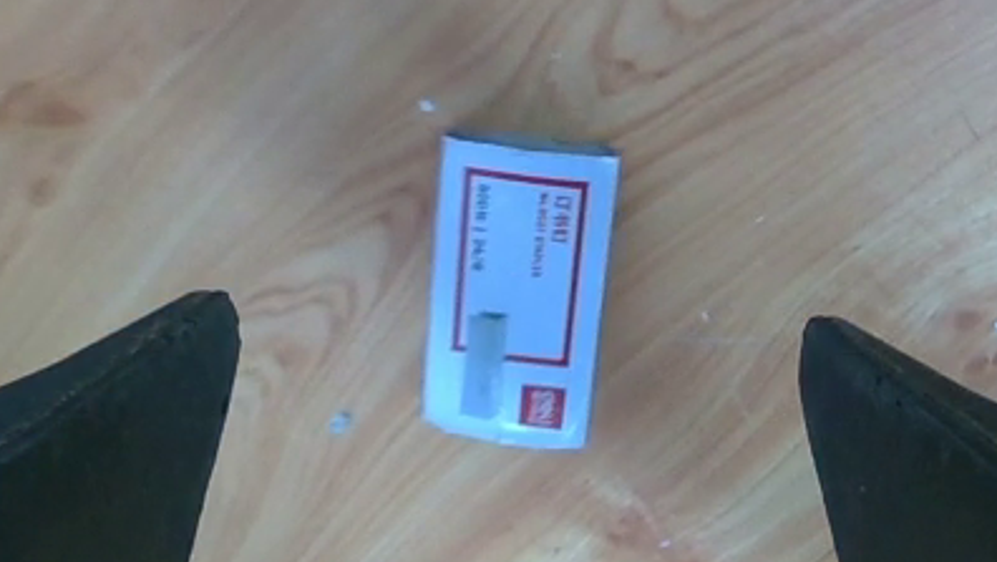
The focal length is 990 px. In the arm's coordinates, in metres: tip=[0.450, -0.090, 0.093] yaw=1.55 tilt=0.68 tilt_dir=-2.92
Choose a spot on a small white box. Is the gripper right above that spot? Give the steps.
Small white box: at (527, 202)
Going straight down, the gripper lands at: (575, 227)
Offset right in the image: about -0.010 m
Offset up in the image: about 0.005 m
Image right, in the arm's axes = (cos(yaw), sin(yaw)) = (cos(1.55), sin(1.55)) = (0.021, 1.000)
Image up, in the arm's axes = (-sin(yaw), cos(yaw)) = (-1.000, 0.021)
Move = offset right * image right + offset up * image up = -0.010 * (0.021, 1.000) + 0.005 * (-1.000, 0.021) = (-0.005, -0.010) m
Target = tip + move = (0.450, -0.090) + (-0.005, -0.010) = (0.445, -0.100) m
Length of the move = sqrt((-0.005)^2 + (-0.010)^2) = 0.011 m
Lined up (within 0.02 m)? 0.011 < 0.02, so yes
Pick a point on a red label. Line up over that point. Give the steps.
Red label: at (542, 399)
Going straight down, the gripper lands at: (575, 227)
Offset right in the image: about -0.006 m
Offset up in the image: about -0.041 m
Image right, in the arm's axes = (cos(yaw), sin(yaw)) = (cos(1.55), sin(1.55)) = (0.021, 1.000)
Image up, in the arm's axes = (-sin(yaw), cos(yaw)) = (-1.000, 0.021)
Move = offset right * image right + offset up * image up = -0.006 * (0.021, 1.000) + (-0.041) * (-1.000, 0.021) = (0.041, -0.007) m
Target = tip + move = (0.450, -0.090) + (0.041, -0.007) = (0.491, -0.097) m
Length of the move = sqrt(0.041^2 + (-0.007)^2) = 0.042 m
Lined up to begin with (within 0.02 m)? 0.042 >= 0.02, so no
